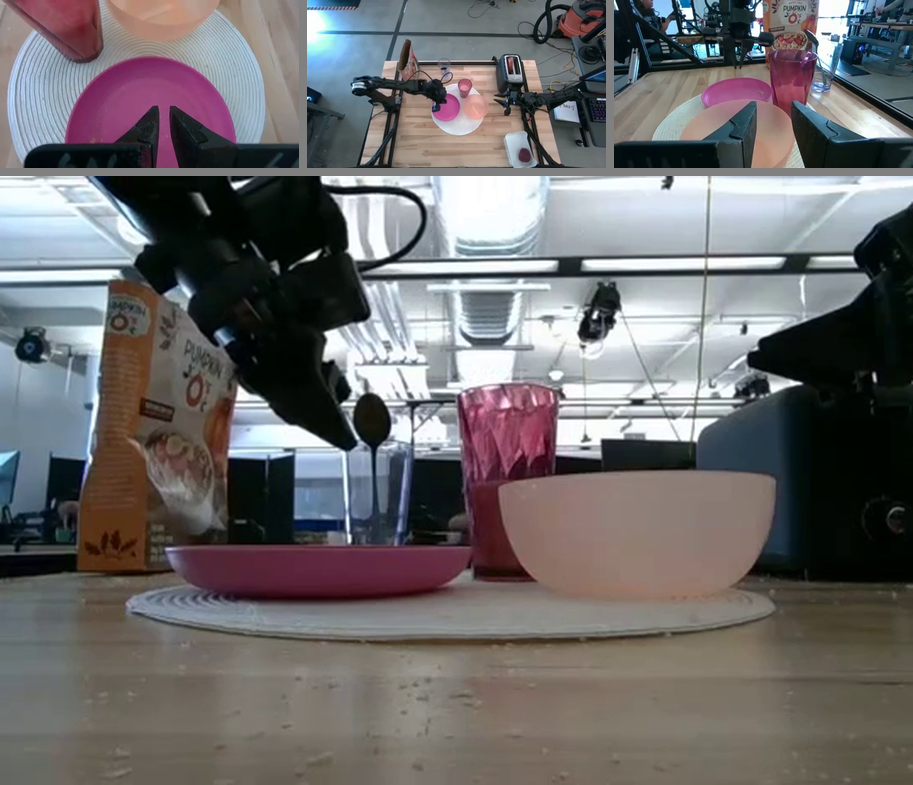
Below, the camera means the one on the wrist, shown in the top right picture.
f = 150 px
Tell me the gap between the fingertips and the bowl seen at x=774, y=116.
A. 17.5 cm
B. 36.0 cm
A.
